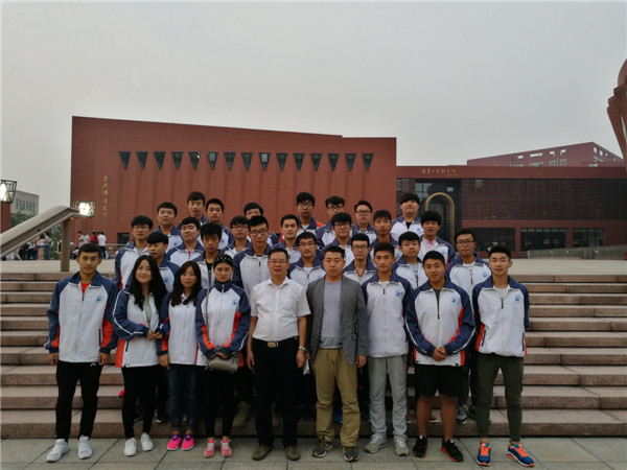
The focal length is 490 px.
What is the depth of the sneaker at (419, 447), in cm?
410.0
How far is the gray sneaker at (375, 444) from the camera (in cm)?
424.5
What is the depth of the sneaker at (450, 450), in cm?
416.2
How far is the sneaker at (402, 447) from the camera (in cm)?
420.0
